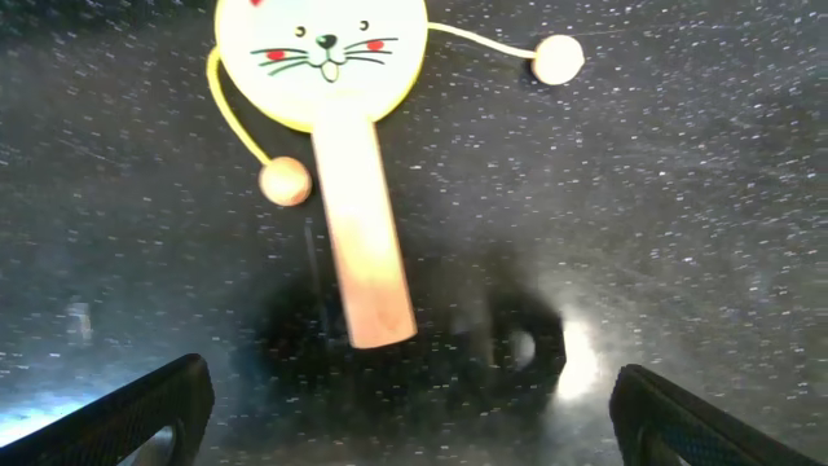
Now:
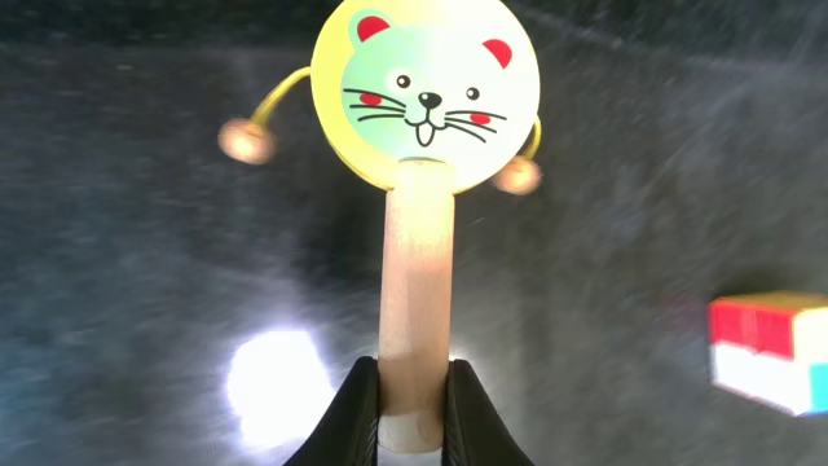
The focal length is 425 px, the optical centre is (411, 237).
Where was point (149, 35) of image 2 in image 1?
out of view
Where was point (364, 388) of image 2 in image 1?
on the gripper
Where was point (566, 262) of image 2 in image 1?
out of view
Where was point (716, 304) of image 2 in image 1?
out of view
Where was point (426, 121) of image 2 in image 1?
moved
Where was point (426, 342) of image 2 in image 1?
moved
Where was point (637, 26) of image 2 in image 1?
out of view
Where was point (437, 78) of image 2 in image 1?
moved
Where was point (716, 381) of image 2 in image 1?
out of view
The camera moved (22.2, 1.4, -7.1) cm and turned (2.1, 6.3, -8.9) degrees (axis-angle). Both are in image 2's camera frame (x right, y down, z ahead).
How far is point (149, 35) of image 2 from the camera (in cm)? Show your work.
Same point in image 1: out of view, so can't triangulate
Depth by eye ~ 20.5 cm
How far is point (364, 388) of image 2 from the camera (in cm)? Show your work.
Same point in image 1: it moves with the camera, so can't triangulate
Depth by eye ~ 8.0 cm
